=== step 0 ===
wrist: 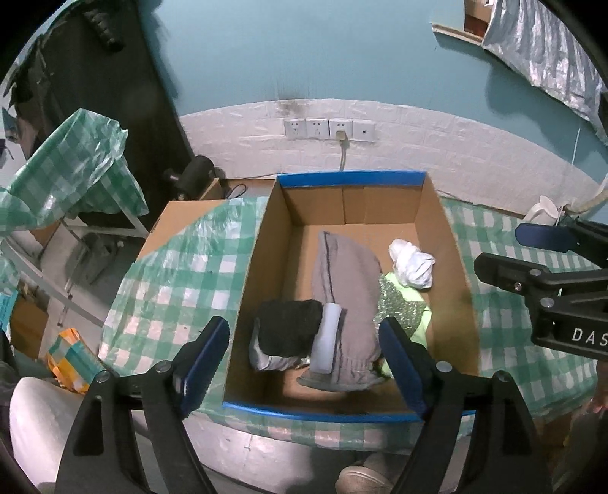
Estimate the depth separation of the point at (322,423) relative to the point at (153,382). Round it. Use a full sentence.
Taking the point at (153,382) as the reference, the point at (322,423) is farther away by 0.17 meters.
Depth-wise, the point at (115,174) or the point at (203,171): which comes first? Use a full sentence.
Depth-wise, of the point at (115,174) and the point at (203,171), the nearer is the point at (115,174).
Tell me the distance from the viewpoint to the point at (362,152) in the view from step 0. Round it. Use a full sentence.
The point at (362,152) in the view from step 0 lies at roughly 0.80 meters from the camera.
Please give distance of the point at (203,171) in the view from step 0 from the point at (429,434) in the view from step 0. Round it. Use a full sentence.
From the point at (203,171) in the view from step 0 to the point at (429,434) in the view from step 0 it is 1.06 meters.
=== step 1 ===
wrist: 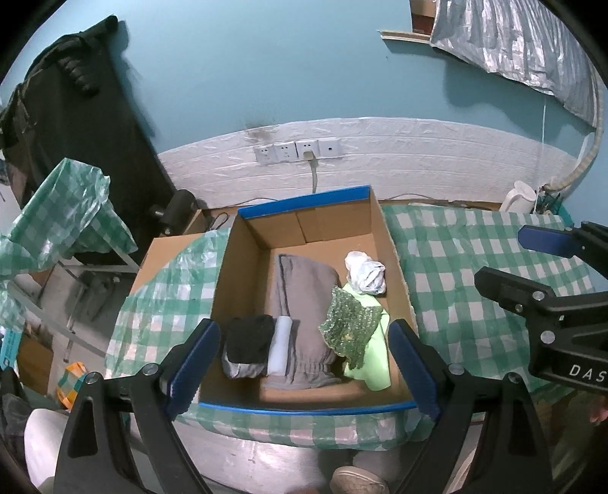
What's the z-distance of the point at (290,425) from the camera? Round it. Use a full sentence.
The depth at the point at (290,425) is 0.25 meters.
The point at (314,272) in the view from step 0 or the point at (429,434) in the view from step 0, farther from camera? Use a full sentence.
Comparing the point at (429,434) in the view from step 0 and the point at (314,272) in the view from step 0, the more distant object is the point at (314,272) in the view from step 0.
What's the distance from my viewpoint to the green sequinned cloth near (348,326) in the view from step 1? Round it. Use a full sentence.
Looking through the camera, the green sequinned cloth near (348,326) in the view from step 1 is about 0.28 meters away.
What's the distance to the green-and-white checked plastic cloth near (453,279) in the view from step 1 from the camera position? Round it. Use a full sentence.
Measured from the camera, the green-and-white checked plastic cloth near (453,279) in the view from step 1 is 0.34 meters away.
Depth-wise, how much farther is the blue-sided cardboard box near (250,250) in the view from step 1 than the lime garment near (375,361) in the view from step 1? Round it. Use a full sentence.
Seen from the camera, the blue-sided cardboard box near (250,250) in the view from step 1 lies further off than the lime garment near (375,361) in the view from step 1 by about 0.13 meters.
